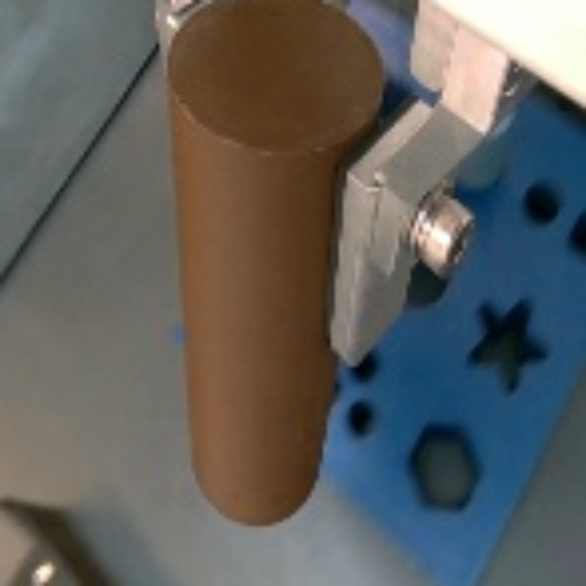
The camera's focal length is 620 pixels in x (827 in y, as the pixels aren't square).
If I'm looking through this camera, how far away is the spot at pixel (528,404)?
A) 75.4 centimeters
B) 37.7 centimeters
B
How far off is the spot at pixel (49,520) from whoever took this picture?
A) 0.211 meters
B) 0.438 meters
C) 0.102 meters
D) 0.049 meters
B
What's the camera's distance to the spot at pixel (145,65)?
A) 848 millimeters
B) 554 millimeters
B
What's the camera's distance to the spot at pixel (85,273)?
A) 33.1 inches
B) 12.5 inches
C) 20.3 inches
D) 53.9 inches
C
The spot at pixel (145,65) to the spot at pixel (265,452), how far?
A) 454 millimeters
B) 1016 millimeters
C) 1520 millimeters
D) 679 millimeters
A
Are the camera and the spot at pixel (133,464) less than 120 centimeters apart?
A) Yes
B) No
A
